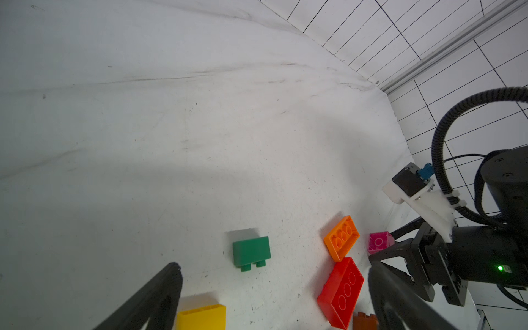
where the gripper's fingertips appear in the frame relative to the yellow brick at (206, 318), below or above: Above.
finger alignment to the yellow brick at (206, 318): 2 inches left, 2 inches down.
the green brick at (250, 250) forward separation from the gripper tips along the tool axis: 2 inches.
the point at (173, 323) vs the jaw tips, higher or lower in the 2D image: Lower.
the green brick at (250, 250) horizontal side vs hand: Left.
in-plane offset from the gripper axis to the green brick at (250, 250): 1 inch left, 2 inches down.
